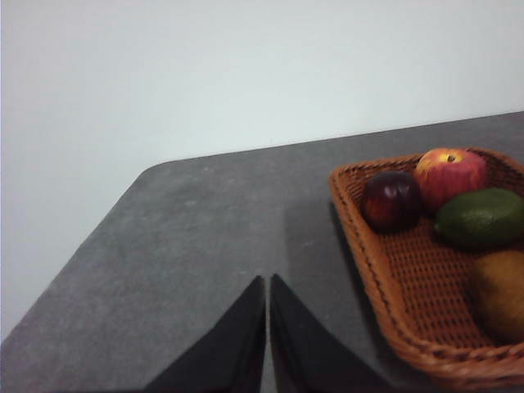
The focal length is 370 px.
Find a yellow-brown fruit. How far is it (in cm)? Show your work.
Location: (499, 293)
Opposite edges: (494, 253), (494, 336)
Size in the image = 336 − 253 = 83 px
True size ≈ 5.9 cm
Distance = focal length × true size / size in the image = 370 × 5.9 / 83 = 26.3 cm
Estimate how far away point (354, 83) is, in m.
0.698
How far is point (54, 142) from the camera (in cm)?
73.4
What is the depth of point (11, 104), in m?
0.700
